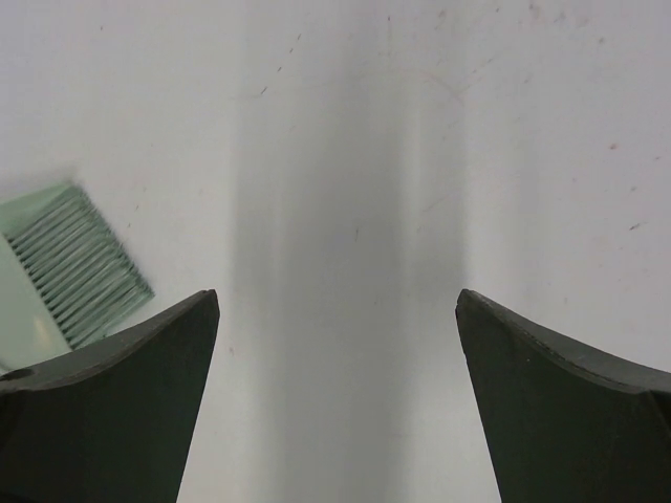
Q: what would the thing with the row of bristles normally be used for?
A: sweeping or scrubbing
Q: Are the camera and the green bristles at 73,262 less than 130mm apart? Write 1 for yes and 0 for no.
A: 0
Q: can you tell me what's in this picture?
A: two dark gripper fingers are over a pale, scuffed surface, with part of a light green object that looks like a brush at the left edge.
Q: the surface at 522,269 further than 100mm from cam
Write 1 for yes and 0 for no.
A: 1
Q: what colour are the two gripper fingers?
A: black or dark grey
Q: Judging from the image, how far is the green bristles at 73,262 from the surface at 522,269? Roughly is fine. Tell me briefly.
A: Roughly 319mm in a straight line.
